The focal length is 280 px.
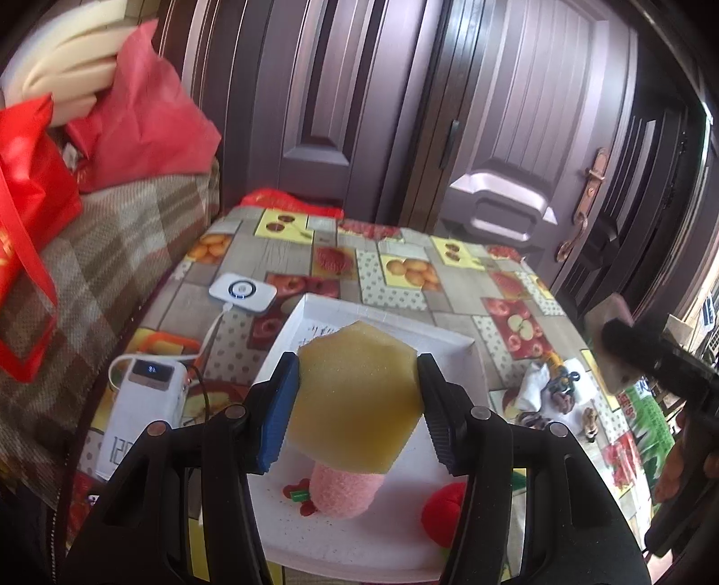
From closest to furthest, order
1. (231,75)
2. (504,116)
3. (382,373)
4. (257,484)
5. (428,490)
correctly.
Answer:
(382,373) → (257,484) → (428,490) → (231,75) → (504,116)

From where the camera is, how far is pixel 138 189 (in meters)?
0.347

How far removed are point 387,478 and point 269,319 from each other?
257 mm

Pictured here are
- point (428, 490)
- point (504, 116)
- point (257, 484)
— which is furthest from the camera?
point (504, 116)

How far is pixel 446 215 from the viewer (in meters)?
0.901

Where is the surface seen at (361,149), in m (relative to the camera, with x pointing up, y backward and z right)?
(0.441, -0.765, 0.017)

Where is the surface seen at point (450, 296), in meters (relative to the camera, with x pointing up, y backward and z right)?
(-0.004, -0.509, 0.181)

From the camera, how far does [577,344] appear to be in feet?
1.488

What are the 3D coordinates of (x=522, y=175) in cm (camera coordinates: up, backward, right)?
(42.1, -78.9, 59.5)

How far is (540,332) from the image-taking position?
47.3cm

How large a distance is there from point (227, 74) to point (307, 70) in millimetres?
252

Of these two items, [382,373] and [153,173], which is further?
[153,173]

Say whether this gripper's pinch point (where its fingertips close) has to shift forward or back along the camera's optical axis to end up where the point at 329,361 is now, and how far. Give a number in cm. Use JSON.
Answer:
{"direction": "back", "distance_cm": 1.9}

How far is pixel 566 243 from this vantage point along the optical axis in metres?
0.921

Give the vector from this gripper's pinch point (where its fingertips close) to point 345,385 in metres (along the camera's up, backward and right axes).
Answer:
(-0.002, 0.024, -0.004)

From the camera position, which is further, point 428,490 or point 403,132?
point 403,132

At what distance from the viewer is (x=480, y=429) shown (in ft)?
0.225

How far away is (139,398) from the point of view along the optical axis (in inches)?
7.75

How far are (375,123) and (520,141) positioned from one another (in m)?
0.500

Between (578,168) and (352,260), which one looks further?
(578,168)

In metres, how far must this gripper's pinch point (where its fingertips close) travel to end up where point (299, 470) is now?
0.173

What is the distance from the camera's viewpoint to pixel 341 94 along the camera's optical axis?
66.0cm

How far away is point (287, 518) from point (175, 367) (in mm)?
186

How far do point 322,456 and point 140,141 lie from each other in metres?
0.512

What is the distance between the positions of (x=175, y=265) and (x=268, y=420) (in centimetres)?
46.1

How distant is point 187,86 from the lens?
0.454 meters

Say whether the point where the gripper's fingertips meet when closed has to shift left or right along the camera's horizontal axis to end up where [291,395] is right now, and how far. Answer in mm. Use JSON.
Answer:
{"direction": "left", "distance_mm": 24}
